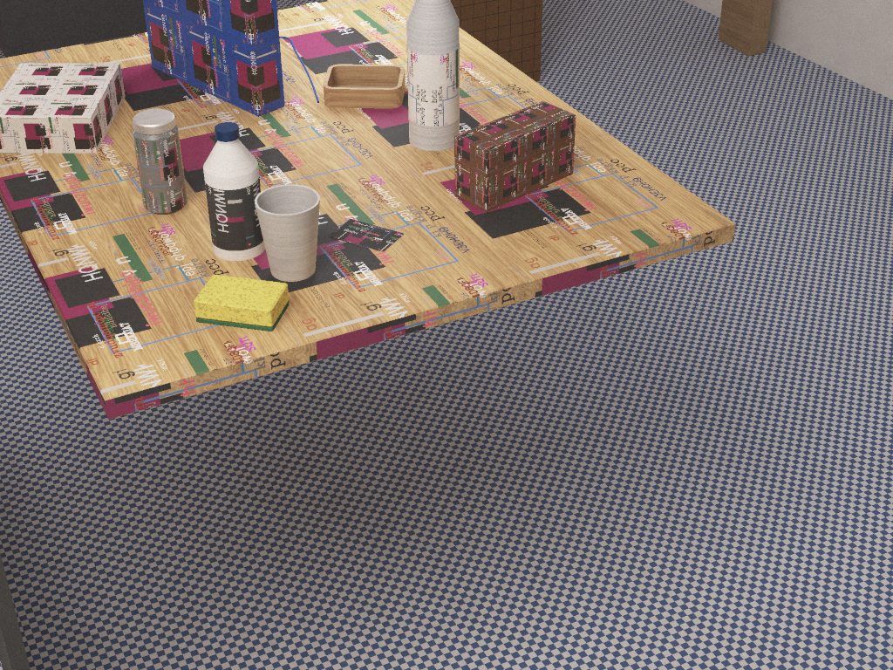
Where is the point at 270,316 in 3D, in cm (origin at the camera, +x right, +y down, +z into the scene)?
(-20.7, -2.2, 160.1)

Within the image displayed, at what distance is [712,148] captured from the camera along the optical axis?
3.84 metres

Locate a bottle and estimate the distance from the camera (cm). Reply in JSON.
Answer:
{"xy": [233, 196], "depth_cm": 169.9}

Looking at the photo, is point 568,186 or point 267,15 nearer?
point 568,186

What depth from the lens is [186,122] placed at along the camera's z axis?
6.889 feet

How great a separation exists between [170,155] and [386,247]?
1.040 ft

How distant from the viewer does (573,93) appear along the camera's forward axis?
163.66 inches

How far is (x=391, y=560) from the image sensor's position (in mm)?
2457

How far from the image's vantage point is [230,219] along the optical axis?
171.6cm

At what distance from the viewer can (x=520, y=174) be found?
1.87 m

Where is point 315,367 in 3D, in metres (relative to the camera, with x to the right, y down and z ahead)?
(-0.287, 0.071, 2.961)

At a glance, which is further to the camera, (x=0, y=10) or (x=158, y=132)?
(x=0, y=10)

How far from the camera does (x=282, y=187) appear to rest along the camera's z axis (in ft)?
5.59

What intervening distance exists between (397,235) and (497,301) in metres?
0.19

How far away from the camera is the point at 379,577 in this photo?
242.0 centimetres

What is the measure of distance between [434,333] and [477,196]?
1230 mm

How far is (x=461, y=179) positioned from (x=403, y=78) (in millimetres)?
364

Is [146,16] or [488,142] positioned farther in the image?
[146,16]

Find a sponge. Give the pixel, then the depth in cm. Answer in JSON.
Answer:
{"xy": [241, 303], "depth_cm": 160.8}
